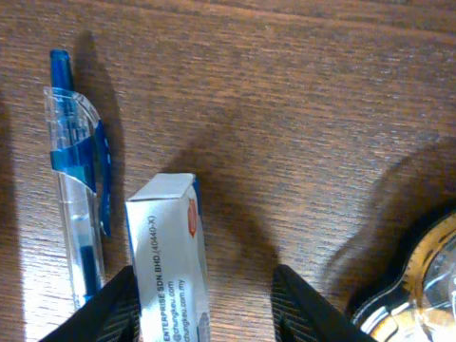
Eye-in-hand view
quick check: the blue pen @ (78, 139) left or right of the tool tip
left

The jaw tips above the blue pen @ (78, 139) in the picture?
no

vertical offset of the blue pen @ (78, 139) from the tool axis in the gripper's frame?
up: 42 mm

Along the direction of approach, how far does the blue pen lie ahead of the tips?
13 mm

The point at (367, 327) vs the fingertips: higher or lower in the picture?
lower

